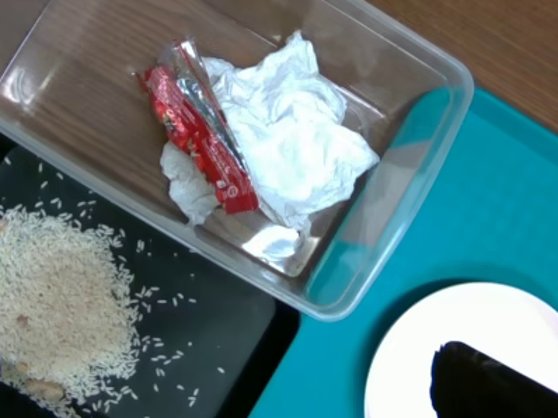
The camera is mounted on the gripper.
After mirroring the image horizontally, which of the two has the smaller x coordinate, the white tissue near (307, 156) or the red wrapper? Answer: The white tissue.
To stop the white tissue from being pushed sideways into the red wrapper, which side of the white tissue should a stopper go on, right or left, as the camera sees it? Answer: Left.
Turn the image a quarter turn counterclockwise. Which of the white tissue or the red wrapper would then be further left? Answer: The red wrapper.
